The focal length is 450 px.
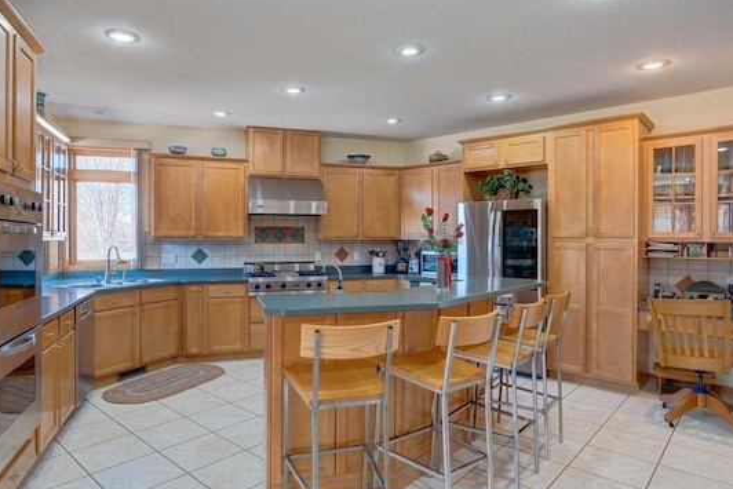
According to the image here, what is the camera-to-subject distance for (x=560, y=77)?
3622 mm

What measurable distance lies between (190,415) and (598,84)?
418 centimetres

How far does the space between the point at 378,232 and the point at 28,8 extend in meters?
4.04

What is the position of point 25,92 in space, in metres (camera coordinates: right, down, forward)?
(-1.75, -0.78, 2.22)

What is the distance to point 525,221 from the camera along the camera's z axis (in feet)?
14.8

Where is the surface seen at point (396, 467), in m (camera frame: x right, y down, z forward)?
(0.16, 1.21, 2.46)

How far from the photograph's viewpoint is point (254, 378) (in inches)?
168

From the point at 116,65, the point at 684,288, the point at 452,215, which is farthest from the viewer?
the point at 452,215

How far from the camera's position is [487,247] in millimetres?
4663

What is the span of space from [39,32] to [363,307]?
103 inches

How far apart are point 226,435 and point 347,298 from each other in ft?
4.67

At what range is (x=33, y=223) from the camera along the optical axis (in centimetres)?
225

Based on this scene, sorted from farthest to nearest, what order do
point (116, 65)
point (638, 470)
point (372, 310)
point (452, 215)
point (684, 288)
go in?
point (452, 215)
point (684, 288)
point (116, 65)
point (638, 470)
point (372, 310)

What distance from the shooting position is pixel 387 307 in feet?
7.41

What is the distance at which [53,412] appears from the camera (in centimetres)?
273

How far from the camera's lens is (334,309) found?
85.4 inches

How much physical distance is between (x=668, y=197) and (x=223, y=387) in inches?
167

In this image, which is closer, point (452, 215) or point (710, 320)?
point (710, 320)

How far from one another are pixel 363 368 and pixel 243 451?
1.18 m

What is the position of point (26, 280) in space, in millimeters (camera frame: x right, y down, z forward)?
(-1732, 182, 2199)

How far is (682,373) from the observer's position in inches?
145

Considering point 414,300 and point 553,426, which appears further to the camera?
point 553,426

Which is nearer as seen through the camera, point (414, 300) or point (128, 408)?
point (414, 300)
